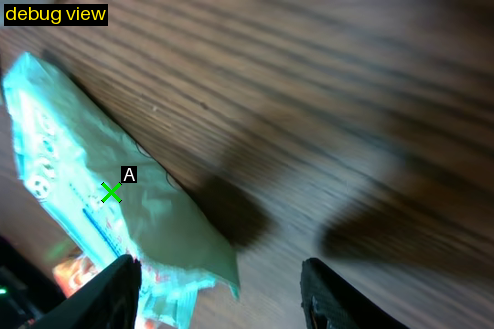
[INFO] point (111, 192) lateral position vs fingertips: 1.6 in to the left.
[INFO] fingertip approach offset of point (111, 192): 0.8 in.
